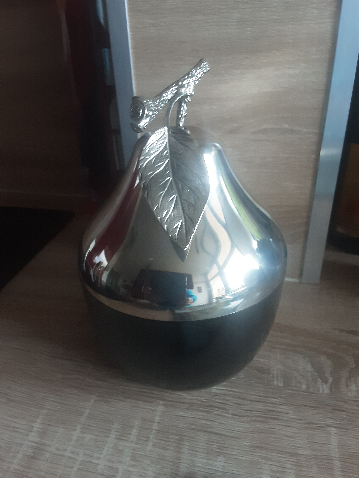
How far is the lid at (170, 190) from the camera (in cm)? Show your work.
Edges: (200, 60), (198, 319)
Real size ~ 17.6 cm
Apparent size = sqrt((200 - 198)**2 + (319 - 60)**2) = 259 px
Focal length ~ 390 px
Depth = focal length * real size / apparent size = 390 * 17.6 / 259 = 26.5 cm
